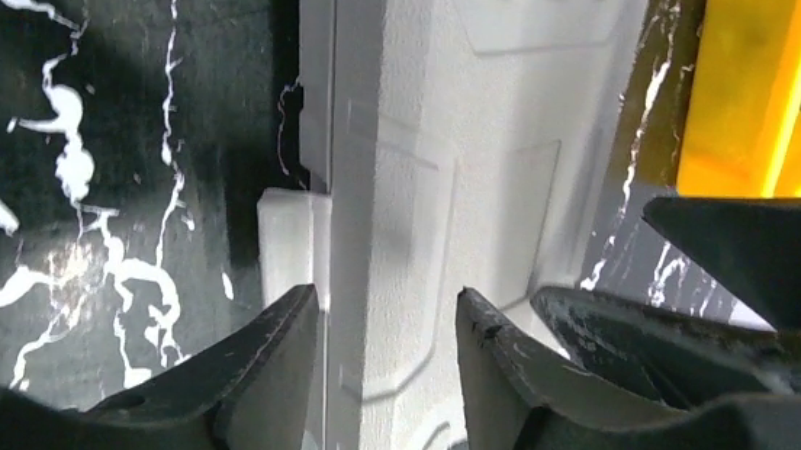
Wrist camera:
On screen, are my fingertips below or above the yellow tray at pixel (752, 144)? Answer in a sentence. In the image, the fingertips are below the yellow tray at pixel (752, 144).
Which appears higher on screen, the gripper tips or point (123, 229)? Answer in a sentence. Point (123, 229) is higher in the 2D image.
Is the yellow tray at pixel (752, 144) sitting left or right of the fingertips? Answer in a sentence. To center on the yellow tray at pixel (752, 144), the arm must translate right.
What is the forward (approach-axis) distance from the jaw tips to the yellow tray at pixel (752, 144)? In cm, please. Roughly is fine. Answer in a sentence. Measured along the approach axis, the fingertips are short of the yellow tray at pixel (752, 144) by 17 cm.
